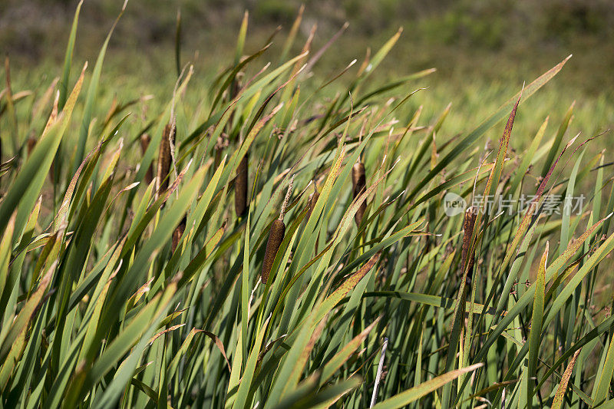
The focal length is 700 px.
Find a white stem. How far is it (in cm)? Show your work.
Position in the image: (379, 373)
Opposite edges: (371, 407), (386, 338)
Size in pixels = √((386 - 371)² + (407 - 338)²) = 71 px
Physical size ≈ 17.0 cm
Distance from the camera = focal length × physical size / size in pixels = 700 × 17.0 / 71 = 167.6 cm
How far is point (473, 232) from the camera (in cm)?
161.3
